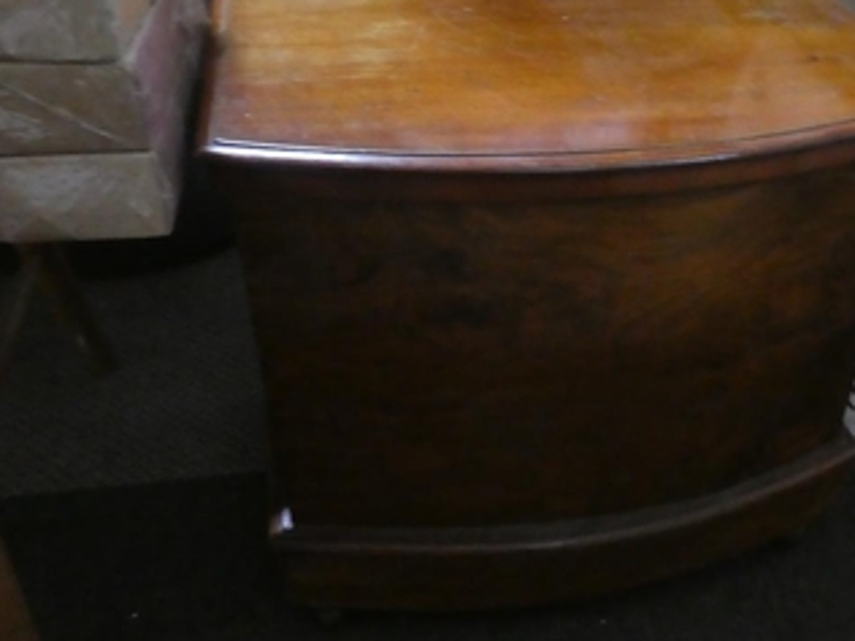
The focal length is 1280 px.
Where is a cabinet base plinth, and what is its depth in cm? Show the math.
Pixel: (550, 547)
Opposite edges: (290, 585), (837, 488)
Size in pixels = √((837 − 290)² + (585 − 488)²) = 556 px
Actual size ≈ 51.5 cm
Depth = focal length × actual size / size in pixels = 1280 × 51.5 / 556 = 118.6 cm
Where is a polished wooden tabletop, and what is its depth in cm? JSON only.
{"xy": [537, 50], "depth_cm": 105.1}
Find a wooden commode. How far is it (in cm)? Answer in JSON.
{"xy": [553, 244], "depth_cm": 97.8}
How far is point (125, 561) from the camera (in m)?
1.308
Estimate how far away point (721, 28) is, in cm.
110.7
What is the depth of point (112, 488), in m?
1.385
